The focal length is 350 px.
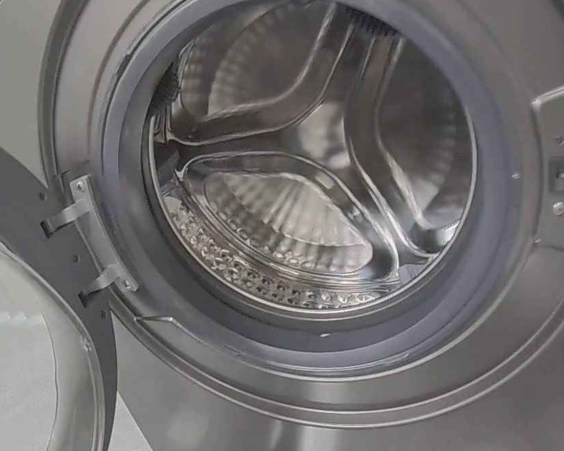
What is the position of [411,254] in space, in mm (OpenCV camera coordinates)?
(196, 38, 553)

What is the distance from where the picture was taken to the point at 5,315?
1288 mm

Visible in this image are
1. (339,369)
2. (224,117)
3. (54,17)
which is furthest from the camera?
(224,117)

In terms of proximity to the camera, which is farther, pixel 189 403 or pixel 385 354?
pixel 189 403

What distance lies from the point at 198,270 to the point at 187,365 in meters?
0.111

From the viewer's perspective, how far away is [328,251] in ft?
1.890

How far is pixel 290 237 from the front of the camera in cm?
58.1

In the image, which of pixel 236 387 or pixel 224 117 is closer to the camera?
pixel 236 387

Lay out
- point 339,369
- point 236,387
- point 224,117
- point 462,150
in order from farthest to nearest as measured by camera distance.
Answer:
point 224,117 → point 462,150 → point 236,387 → point 339,369

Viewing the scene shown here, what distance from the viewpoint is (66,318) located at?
0.881ft

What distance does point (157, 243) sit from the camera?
34.8 centimetres

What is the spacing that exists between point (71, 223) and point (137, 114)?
0.406 ft

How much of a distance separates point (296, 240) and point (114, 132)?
1.167ft

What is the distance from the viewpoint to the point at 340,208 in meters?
0.569

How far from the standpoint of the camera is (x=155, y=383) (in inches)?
15.81

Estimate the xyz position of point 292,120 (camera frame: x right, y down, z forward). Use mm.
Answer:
(20, -151, 535)

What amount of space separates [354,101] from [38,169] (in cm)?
40.7

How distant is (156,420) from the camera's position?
441 millimetres

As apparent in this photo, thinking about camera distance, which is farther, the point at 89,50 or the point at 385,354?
the point at 385,354

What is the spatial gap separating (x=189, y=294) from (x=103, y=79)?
22.2 centimetres

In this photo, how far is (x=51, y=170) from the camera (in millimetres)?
309

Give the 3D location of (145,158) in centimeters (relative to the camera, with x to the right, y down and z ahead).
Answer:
(-12.6, -6.8, 32.6)

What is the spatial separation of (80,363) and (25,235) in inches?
5.28
